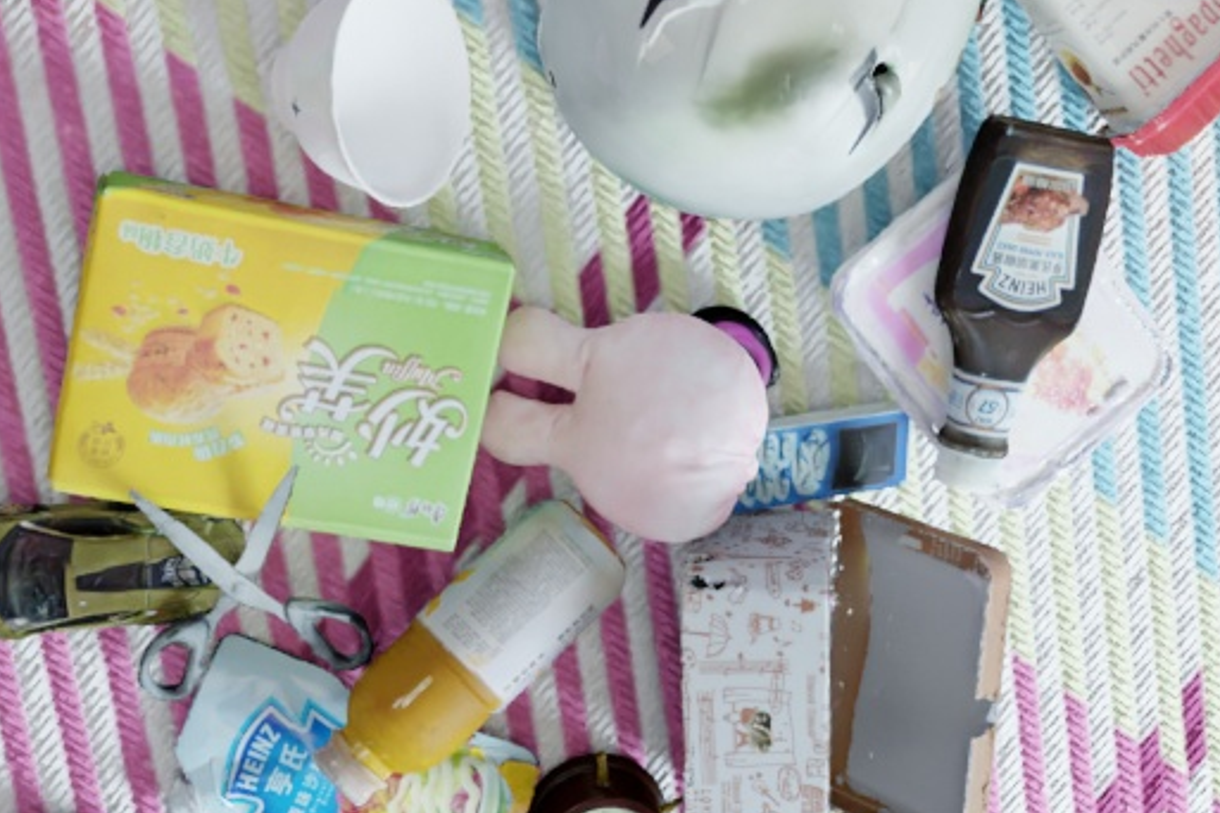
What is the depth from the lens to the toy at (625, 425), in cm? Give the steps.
Edges: (483, 421), (769, 421)
Physical size parallel to the image plane ≈ 15.0 cm
Apparent size = 769 − 483 = 286 px
Focal length ≈ 2180 px
Depth = focal length × physical size / apparent size = 2180 × 15.0 / 286 = 114.3 cm
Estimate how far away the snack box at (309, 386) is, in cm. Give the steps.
Edges: (70, 330), (486, 406)
Physical size parallel to the image plane ≈ 21.5 cm
Apparent size = √((486 − 70)² + (406 − 330)²) = 423 px
Depth = focal length × physical size / apparent size = 2180 × 21.5 / 423 = 110.8 cm
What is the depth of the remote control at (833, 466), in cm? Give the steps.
Edges: (740, 498), (907, 469)
Physical size parallel to the image plane ≈ 9.3 cm
Apparent size = √((907 − 740)² + (498 − 469)²) = 169 px
Depth = focal length × physical size / apparent size = 2180 × 9.3 / 169 = 120.0 cm
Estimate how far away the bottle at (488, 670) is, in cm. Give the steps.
Edges: (338, 790), (599, 530)
Physical size parallel to the image plane ≈ 19.5 cm
Apparent size = √((599 − 338)² + (790 − 530)²) = 368 px
Depth = focal length × physical size / apparent size = 2180 × 19.5 / 368 = 115.5 cm
